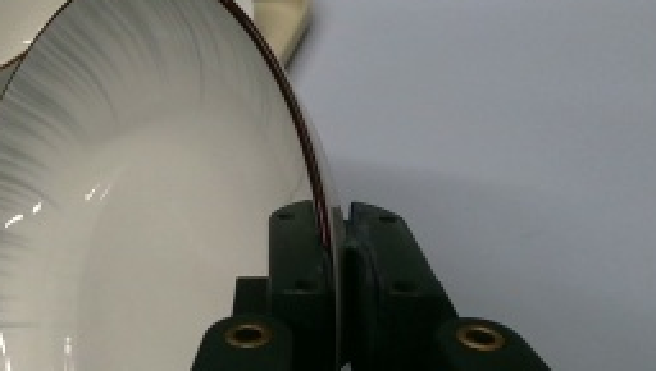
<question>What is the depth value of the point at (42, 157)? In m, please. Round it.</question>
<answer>approximately 0.19 metres</answer>
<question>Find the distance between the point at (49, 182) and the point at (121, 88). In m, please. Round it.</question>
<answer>approximately 0.05 metres</answer>
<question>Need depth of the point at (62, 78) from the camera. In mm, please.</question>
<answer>approximately 188 millimetres</answer>
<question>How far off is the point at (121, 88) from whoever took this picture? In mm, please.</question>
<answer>approximately 184 millimetres</answer>
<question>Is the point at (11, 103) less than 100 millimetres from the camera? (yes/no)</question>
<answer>no</answer>
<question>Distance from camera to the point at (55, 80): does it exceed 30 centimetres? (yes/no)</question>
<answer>no</answer>
